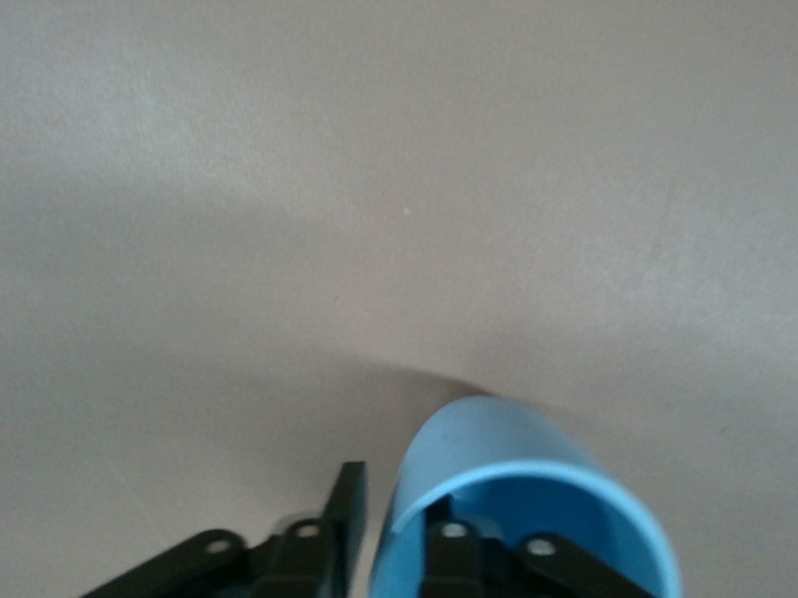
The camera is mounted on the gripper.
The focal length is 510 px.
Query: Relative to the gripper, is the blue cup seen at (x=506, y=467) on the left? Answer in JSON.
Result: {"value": false}
